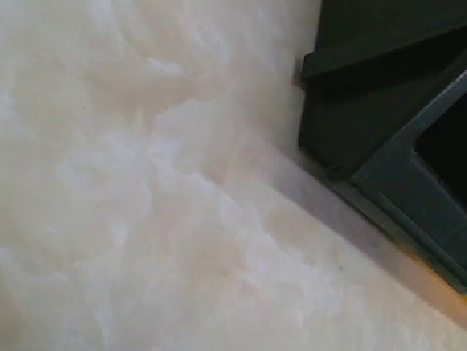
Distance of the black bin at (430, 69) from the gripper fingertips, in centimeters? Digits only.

12.6

